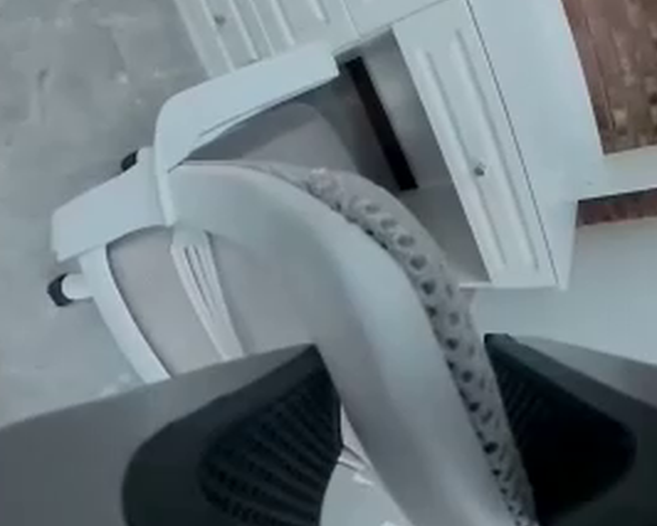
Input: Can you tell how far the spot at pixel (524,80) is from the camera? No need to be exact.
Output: 22 in
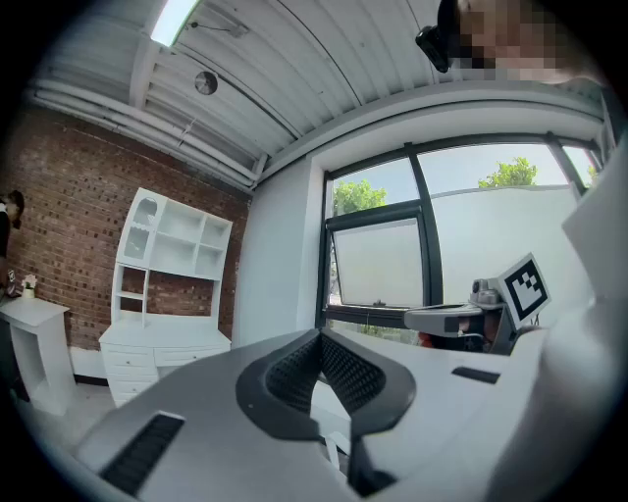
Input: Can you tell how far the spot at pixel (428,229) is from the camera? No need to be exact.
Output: 36 in
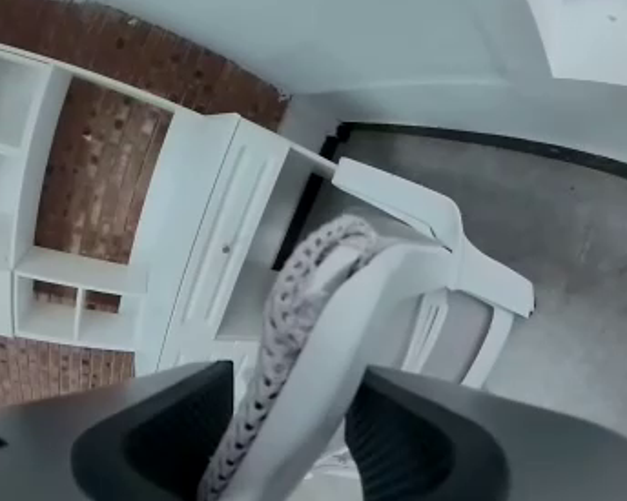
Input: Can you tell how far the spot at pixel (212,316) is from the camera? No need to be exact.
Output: 29 in
